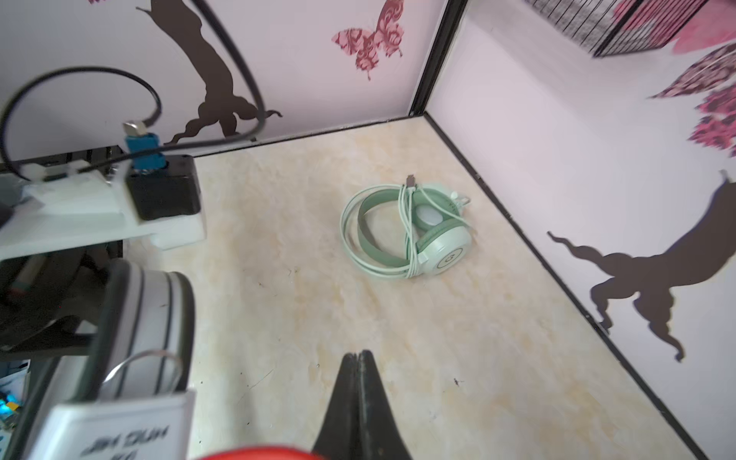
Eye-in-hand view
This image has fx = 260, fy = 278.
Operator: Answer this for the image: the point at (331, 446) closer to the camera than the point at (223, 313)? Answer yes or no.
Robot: Yes
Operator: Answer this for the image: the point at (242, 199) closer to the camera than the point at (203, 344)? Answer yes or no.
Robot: No
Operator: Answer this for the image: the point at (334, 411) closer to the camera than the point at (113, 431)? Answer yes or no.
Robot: Yes
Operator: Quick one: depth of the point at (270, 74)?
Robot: Approx. 21.2 inches
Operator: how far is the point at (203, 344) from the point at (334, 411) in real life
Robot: Approx. 14.9 inches
